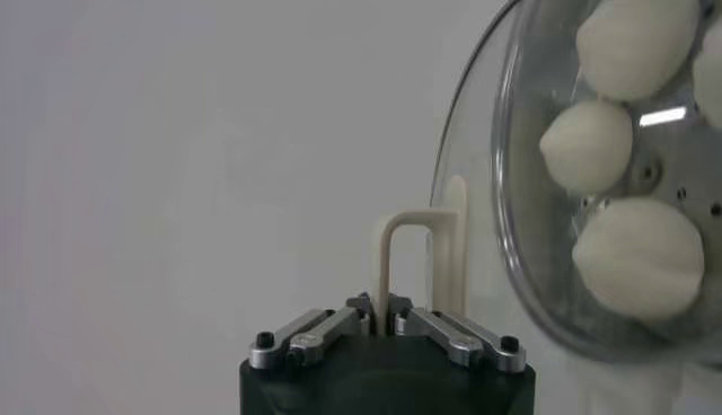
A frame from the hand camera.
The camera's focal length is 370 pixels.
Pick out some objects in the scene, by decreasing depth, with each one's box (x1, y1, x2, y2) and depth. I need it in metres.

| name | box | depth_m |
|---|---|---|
| white steamed bun | [540, 101, 633, 194] | 0.278 |
| white steamed bun | [576, 0, 701, 100] | 0.225 |

